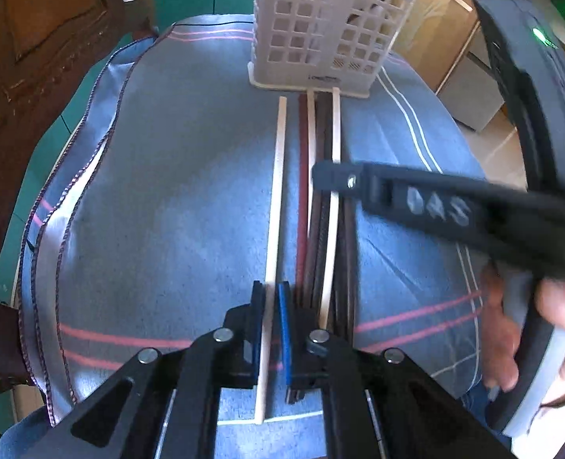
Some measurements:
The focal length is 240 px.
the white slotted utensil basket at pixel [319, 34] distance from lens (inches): 6
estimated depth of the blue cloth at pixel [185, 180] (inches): 6
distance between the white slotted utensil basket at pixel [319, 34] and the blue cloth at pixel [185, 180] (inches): 7
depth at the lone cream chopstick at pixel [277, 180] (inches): 6
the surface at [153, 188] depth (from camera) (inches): 5
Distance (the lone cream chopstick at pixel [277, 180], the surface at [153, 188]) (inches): 3
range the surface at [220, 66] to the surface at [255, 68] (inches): 2
